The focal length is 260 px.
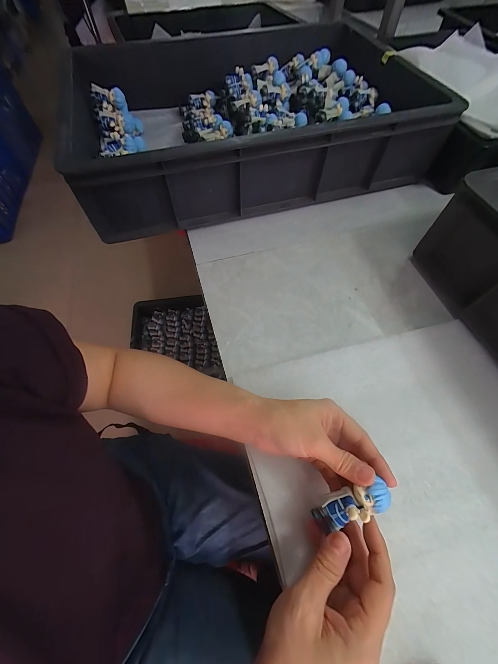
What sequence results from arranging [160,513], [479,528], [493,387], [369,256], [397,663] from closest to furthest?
[397,663], [479,528], [493,387], [160,513], [369,256]

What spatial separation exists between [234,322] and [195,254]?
0.474 feet

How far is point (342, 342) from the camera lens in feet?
1.105

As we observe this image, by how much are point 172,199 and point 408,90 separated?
514 millimetres

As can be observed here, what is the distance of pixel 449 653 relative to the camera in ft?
0.667

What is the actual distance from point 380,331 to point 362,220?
227 millimetres

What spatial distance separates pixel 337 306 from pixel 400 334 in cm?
8.6

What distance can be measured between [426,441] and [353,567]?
148 mm

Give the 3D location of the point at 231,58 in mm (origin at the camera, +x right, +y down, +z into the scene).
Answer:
(-42, -657, 637)

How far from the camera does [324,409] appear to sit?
9.64 inches

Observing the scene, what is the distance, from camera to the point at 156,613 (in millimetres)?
337

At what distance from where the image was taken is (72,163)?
313 mm

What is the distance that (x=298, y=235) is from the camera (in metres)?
0.434

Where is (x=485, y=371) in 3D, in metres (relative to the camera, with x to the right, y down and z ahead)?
(0.284, 0.048, 0.319)

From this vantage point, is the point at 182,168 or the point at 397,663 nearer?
the point at 397,663

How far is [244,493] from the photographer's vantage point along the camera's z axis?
0.393m

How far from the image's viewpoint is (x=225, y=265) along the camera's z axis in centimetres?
40.1

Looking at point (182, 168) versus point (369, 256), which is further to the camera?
point (369, 256)

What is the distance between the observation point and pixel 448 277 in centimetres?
37.2

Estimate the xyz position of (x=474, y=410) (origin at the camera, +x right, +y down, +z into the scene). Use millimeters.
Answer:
(250, 87, 294)

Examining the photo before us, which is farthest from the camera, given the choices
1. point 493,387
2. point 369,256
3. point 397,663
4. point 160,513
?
point 369,256

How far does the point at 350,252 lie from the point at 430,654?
0.438 m

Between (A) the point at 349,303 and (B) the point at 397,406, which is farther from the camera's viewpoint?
(A) the point at 349,303
